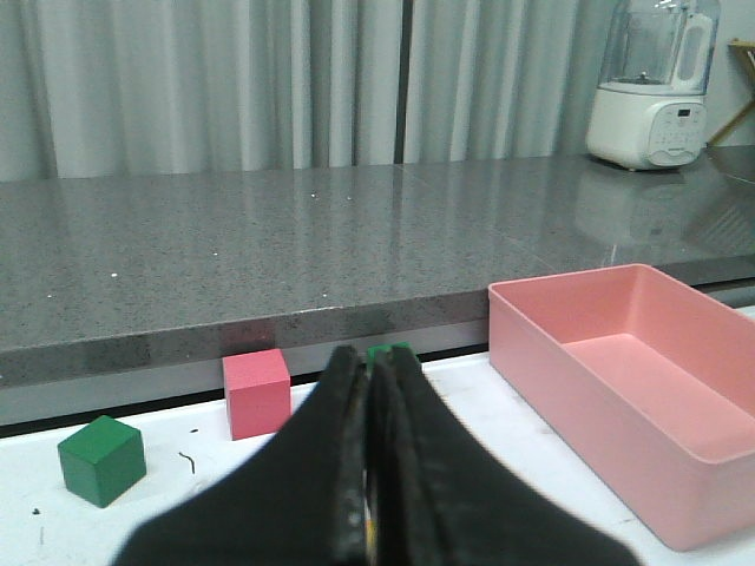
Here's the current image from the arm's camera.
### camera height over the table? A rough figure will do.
0.39 m

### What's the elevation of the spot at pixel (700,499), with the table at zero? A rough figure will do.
0.06 m

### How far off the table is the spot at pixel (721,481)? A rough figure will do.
0.07 m

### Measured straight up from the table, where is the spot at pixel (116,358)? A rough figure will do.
0.07 m

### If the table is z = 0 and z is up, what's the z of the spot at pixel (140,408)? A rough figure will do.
0.00 m

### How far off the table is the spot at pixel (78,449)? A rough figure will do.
0.05 m

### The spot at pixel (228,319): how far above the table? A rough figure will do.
0.09 m

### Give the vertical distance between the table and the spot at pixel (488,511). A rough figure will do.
0.34 m

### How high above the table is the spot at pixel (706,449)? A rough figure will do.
0.00 m

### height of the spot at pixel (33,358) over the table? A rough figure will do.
0.08 m

